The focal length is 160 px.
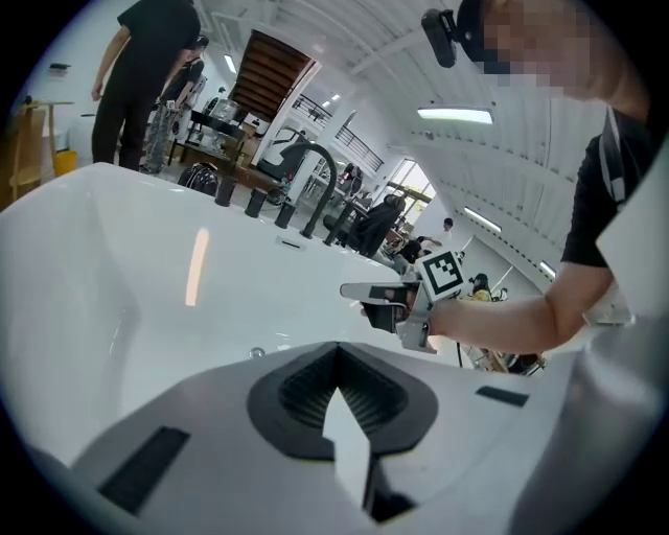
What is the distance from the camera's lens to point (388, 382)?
0.199 ft

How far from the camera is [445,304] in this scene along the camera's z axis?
19.7cm

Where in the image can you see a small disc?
[257,353]

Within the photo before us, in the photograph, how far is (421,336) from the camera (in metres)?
0.183
